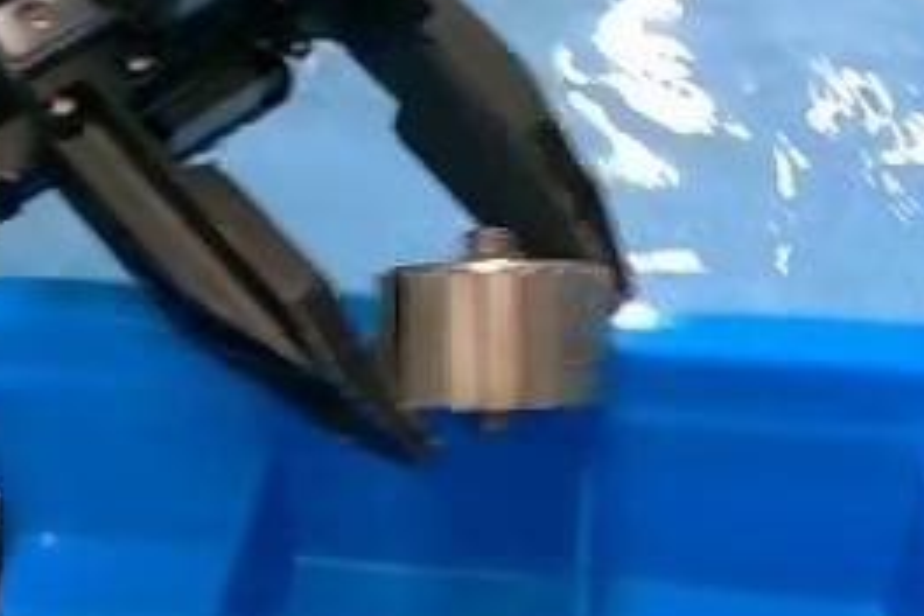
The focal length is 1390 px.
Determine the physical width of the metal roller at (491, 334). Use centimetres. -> About 3.4 centimetres.
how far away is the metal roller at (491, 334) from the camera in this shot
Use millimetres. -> About 200 millimetres.
